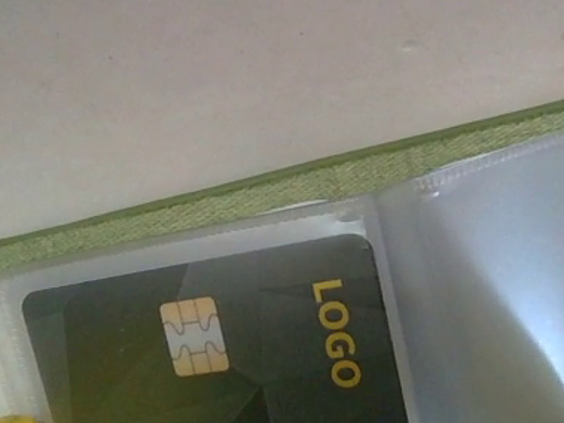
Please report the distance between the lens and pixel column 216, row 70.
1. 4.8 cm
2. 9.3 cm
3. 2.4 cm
2.
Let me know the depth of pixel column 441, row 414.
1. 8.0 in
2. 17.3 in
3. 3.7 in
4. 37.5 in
3.
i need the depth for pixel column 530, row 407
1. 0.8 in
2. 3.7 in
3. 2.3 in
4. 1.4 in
2.
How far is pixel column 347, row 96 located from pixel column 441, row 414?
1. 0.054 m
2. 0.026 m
1.
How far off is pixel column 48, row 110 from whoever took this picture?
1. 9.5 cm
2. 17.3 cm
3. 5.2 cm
1.
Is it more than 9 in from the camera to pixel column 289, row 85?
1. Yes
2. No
2.
